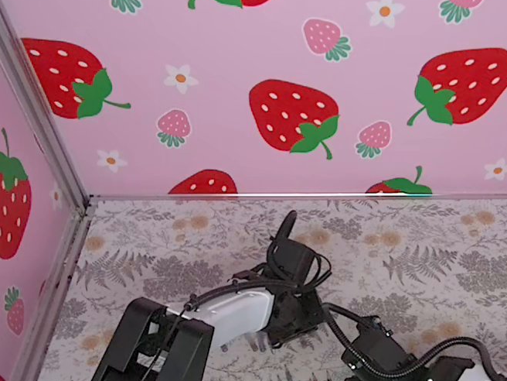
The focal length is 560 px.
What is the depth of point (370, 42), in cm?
99.6
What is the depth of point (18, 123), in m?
1.067
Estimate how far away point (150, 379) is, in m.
0.561
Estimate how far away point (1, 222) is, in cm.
97.9
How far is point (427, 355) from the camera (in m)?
0.680
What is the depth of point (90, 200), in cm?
127.0
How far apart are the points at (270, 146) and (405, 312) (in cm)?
44.0
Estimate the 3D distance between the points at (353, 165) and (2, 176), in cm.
66.8
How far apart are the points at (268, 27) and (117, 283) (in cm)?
55.7
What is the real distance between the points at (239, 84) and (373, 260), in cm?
42.9
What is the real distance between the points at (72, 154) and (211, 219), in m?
0.318
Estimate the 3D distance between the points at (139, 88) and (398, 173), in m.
0.561
